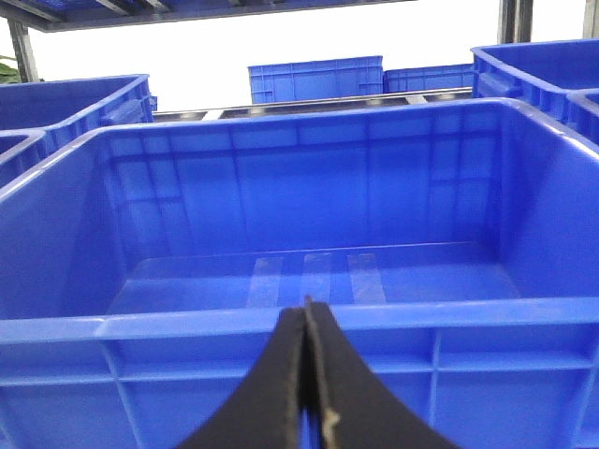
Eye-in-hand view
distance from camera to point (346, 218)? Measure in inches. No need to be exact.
20
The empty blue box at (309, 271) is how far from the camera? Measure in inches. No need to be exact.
20
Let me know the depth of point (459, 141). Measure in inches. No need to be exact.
19
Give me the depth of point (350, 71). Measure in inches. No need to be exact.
59
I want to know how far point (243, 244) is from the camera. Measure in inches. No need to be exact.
21
